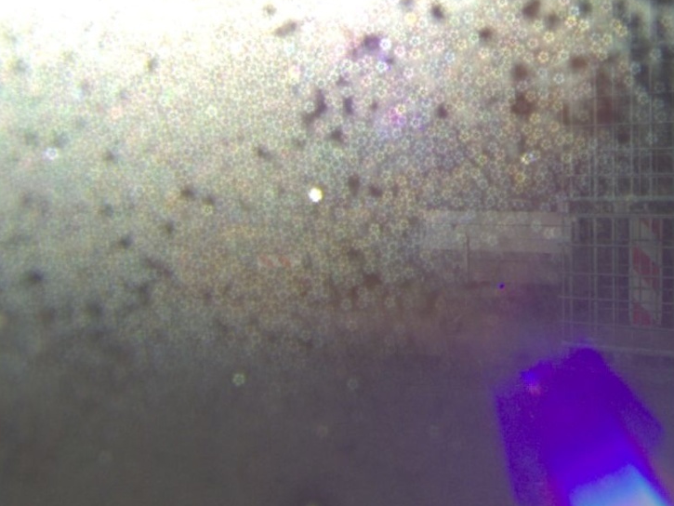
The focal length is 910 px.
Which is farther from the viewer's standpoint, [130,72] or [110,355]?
[130,72]

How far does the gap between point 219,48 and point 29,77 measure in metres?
8.85

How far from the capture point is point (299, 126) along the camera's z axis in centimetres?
1374

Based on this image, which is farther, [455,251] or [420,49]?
[420,49]

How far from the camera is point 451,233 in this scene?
9.76 m

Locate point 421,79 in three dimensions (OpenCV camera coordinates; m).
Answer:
(2.28, -4.45, 24.01)

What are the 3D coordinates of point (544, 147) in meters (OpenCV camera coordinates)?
(4.78, -2.33, 20.56)

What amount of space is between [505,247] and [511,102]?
14.9m

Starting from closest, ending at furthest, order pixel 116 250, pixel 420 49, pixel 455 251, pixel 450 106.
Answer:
1. pixel 455 251
2. pixel 116 250
3. pixel 420 49
4. pixel 450 106

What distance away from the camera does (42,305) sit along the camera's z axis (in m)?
11.6

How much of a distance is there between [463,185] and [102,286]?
17.5ft

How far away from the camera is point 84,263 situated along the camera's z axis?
1360cm

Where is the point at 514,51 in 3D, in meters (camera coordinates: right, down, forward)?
(4.02, -4.37, 20.06)

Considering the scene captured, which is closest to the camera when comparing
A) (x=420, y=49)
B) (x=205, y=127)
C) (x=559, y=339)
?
(x=559, y=339)

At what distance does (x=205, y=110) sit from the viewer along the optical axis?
1289 cm

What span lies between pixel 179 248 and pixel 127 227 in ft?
5.86

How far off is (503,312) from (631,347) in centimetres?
328

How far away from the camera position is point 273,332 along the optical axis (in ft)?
30.2

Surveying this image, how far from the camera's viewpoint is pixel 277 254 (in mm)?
10553

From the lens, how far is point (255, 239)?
11037 millimetres

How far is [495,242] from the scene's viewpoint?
30.8 ft

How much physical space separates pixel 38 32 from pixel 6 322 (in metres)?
12.7

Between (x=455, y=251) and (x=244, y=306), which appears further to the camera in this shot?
(x=244, y=306)
